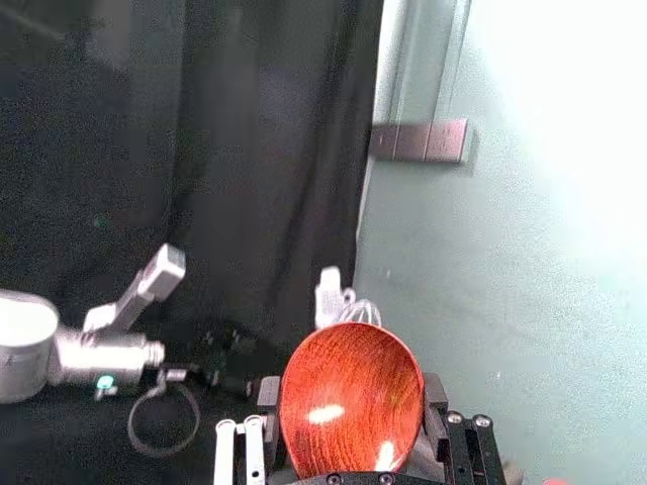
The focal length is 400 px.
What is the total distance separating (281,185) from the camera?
966mm

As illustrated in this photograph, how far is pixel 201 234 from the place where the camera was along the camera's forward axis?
889 millimetres

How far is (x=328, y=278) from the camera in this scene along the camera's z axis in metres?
0.46

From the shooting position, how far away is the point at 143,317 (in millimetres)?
853

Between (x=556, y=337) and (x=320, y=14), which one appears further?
(x=320, y=14)

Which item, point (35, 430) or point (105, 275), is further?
point (105, 275)

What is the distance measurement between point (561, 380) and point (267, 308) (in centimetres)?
65.5

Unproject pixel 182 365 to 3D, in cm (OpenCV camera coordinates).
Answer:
(-16.7, 14.5, 47.1)

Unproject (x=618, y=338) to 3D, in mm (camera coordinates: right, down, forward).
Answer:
(508, 164, 677)

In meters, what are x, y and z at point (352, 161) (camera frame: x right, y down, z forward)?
(0.075, -0.210, 1.014)

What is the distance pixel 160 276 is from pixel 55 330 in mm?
119

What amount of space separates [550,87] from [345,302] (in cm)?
63.9

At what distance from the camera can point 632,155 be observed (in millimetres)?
669

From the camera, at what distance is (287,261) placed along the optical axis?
1.02m

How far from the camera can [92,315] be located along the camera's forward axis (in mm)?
413

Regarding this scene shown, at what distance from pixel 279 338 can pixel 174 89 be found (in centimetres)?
64.1

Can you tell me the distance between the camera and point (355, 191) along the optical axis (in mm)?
1029

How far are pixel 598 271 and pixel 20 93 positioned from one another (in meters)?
1.04

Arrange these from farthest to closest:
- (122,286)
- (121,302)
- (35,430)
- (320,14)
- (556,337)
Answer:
(320,14) → (122,286) → (556,337) → (35,430) → (121,302)

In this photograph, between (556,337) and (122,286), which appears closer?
(556,337)

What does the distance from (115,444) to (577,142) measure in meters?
0.87

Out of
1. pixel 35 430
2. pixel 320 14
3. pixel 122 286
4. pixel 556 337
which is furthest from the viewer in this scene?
pixel 320 14

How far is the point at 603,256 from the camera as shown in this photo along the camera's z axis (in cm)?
69.4
